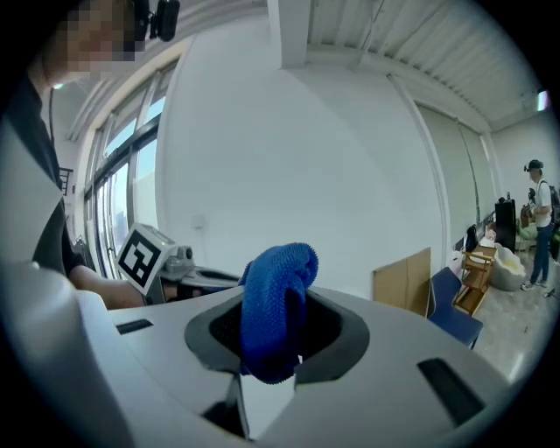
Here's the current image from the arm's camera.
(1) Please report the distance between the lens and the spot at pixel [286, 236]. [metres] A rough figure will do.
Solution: around 0.77 metres
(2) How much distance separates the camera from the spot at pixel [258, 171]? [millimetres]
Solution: around 760 millimetres
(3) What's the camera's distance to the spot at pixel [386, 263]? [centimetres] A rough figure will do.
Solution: around 74 centimetres
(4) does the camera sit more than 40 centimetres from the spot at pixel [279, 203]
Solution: yes
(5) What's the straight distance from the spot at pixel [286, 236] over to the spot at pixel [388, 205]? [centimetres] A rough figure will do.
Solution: around 71 centimetres
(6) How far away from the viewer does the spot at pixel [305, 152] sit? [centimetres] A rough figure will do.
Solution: around 75 centimetres
